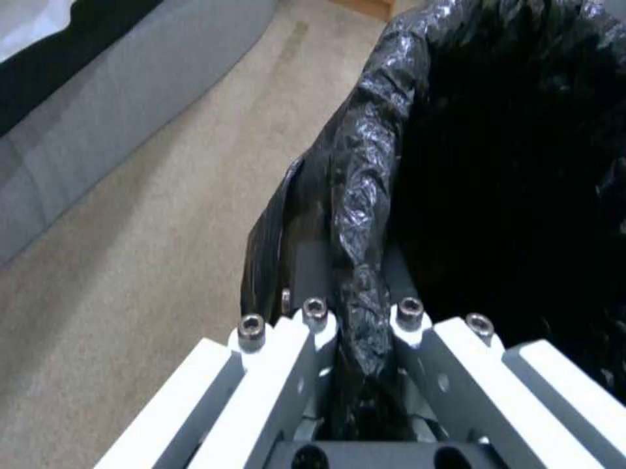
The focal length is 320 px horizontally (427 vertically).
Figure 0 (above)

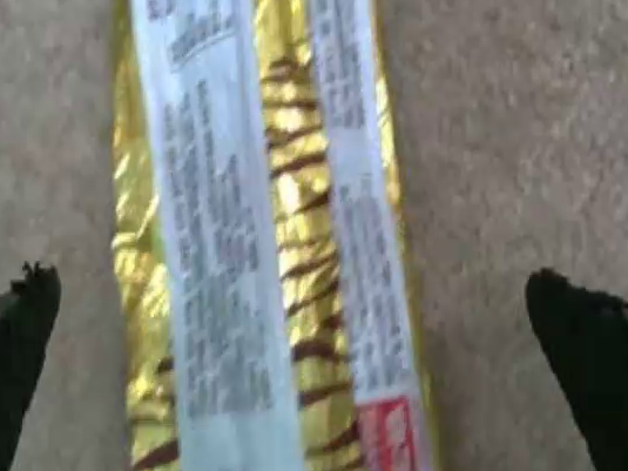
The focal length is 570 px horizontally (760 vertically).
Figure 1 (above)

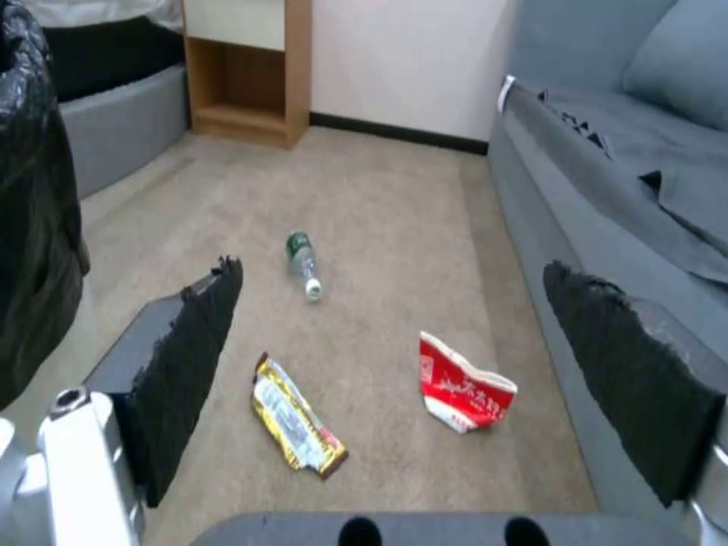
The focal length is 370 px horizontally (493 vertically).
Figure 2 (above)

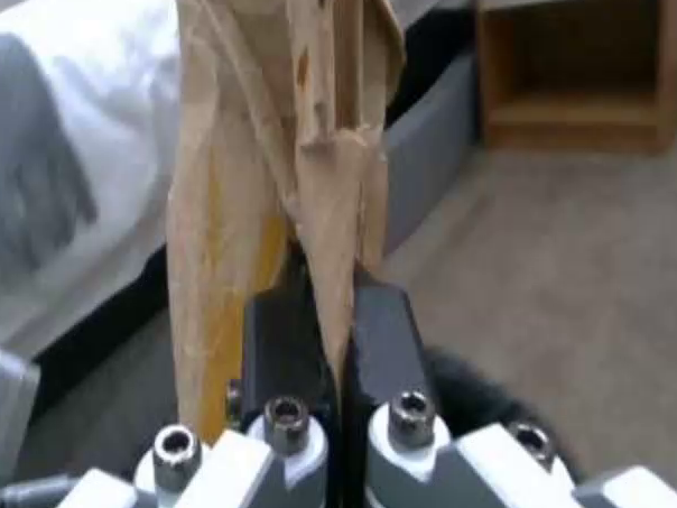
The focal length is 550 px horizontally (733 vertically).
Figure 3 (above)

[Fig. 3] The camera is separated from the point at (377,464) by 94 mm.
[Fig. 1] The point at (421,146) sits 142 mm from the camera.
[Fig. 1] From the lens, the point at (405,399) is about 125 mm away.
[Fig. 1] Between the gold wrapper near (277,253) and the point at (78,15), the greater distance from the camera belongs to the point at (78,15).
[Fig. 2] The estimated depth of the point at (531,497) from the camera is 533 mm.
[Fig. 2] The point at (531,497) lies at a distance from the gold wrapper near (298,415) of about 354 mm.
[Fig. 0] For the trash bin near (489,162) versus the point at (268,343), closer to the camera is the point at (268,343).
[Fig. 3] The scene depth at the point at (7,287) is 584 mm.
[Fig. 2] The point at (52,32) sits 903 mm from the camera.
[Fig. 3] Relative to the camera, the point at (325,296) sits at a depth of 114 mm.
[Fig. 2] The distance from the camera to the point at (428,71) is 1578 mm.
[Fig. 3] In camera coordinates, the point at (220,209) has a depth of 154 mm.
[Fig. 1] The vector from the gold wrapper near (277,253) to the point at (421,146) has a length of 42 mm.
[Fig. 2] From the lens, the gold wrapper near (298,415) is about 565 mm away.
